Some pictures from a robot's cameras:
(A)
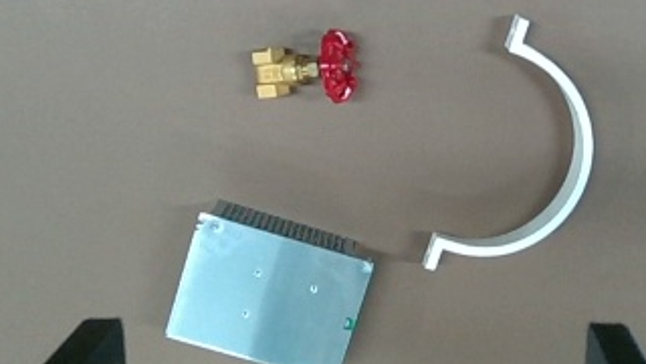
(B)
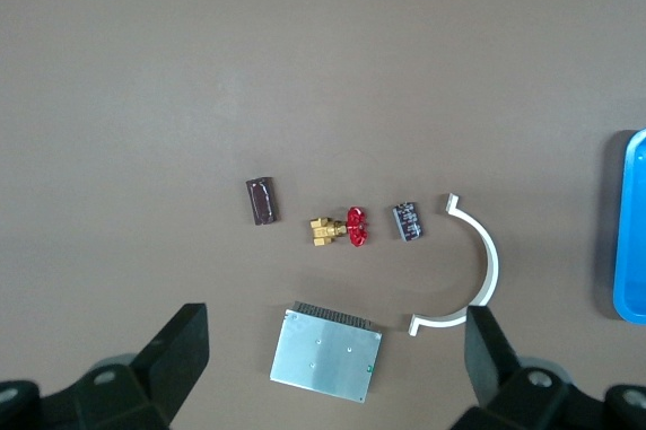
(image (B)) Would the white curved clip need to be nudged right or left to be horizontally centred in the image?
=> Left
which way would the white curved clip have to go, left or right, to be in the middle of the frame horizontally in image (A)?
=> Left
